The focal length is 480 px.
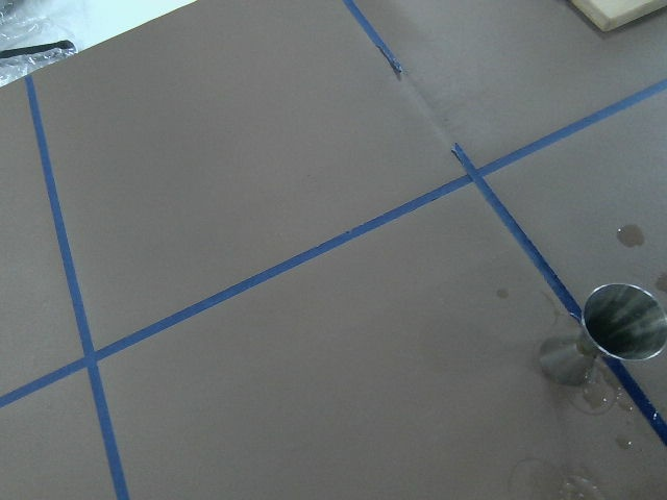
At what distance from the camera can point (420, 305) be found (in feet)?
1.40

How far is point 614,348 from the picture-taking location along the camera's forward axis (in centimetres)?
31.6

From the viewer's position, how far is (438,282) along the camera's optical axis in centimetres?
43.2

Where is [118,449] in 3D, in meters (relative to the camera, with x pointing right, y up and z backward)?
(-0.184, -0.168, -0.411)

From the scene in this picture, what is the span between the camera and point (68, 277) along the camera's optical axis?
48.6 centimetres

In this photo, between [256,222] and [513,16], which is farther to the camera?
[513,16]

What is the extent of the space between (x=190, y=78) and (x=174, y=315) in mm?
290

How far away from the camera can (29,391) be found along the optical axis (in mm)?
443

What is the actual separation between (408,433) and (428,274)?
0.14 metres

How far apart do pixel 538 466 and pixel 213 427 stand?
25.9 cm

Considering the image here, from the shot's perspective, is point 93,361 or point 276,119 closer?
point 93,361

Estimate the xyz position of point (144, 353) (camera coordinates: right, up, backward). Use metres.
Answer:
(-0.173, -0.092, -0.443)

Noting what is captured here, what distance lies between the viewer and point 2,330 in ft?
1.55

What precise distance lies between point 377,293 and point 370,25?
1.086 ft

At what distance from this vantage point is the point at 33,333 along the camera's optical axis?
18.34 inches

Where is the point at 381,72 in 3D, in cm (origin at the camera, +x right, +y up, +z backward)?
(5.3, 20.0, -53.7)

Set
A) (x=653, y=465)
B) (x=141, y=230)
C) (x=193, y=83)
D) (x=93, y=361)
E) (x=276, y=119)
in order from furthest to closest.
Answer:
(x=193, y=83), (x=276, y=119), (x=141, y=230), (x=93, y=361), (x=653, y=465)

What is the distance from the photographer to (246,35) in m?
0.59

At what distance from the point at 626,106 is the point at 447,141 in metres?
0.18

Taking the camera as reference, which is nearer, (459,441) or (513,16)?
(459,441)

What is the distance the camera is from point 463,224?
1.480 feet

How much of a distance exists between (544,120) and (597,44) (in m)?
0.12

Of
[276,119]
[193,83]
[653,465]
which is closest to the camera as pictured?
[653,465]
